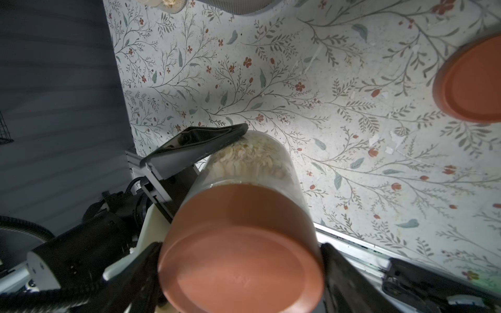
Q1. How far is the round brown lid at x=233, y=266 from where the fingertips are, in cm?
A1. The round brown lid at x=233, y=266 is located 1.8 cm from the end effector's fingertips.

